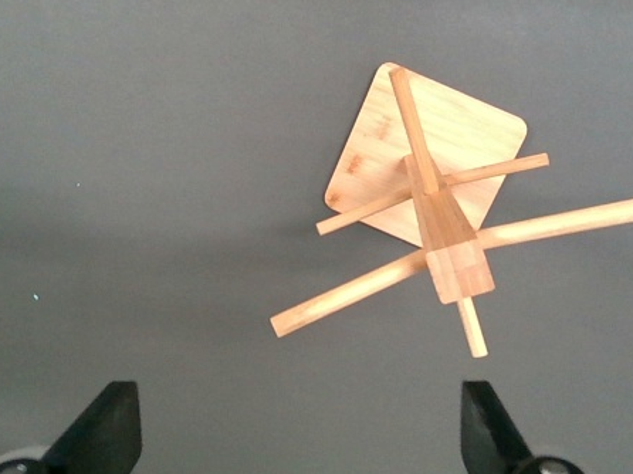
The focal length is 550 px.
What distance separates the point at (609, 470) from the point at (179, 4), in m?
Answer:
0.695 metres
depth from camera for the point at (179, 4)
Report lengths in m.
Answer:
0.555 metres
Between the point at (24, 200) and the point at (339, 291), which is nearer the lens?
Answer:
the point at (339, 291)
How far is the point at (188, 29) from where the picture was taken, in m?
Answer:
0.560 metres
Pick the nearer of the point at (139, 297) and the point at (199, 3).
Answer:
the point at (199, 3)
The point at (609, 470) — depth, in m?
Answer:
0.626 metres
